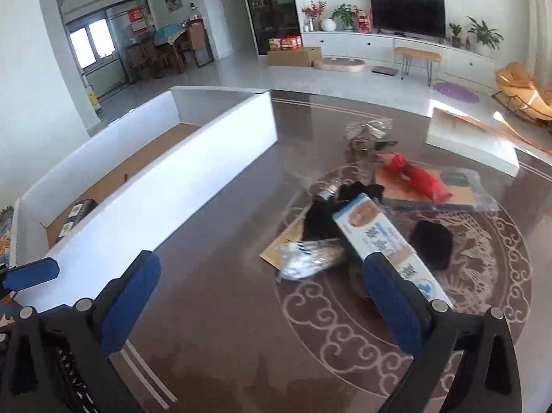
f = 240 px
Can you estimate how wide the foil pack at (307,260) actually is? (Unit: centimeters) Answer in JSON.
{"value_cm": 3.4}
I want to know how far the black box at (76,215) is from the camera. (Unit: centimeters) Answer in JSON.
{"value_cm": 33.7}
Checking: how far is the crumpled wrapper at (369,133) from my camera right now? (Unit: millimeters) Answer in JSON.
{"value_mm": 340}
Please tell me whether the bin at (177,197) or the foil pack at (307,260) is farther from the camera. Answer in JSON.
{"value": "bin"}
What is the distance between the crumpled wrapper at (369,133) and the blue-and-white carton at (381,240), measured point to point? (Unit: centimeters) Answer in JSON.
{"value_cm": 21.4}
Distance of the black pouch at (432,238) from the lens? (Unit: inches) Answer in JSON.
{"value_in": 7.3}
